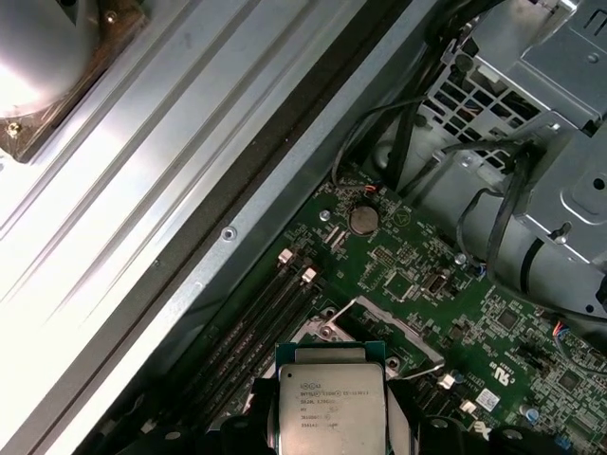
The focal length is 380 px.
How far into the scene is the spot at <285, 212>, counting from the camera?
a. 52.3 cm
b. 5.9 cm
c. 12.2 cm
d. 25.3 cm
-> d. 25.3 cm
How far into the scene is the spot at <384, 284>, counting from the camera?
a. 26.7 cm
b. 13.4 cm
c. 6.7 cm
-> a. 26.7 cm
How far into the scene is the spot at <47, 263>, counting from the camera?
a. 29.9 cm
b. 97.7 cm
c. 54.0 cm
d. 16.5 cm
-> a. 29.9 cm
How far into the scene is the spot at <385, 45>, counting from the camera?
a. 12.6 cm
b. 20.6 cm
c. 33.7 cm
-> a. 12.6 cm
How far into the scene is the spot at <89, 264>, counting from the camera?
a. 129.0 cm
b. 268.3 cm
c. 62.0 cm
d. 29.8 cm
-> d. 29.8 cm
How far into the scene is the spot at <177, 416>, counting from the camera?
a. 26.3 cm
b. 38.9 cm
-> a. 26.3 cm
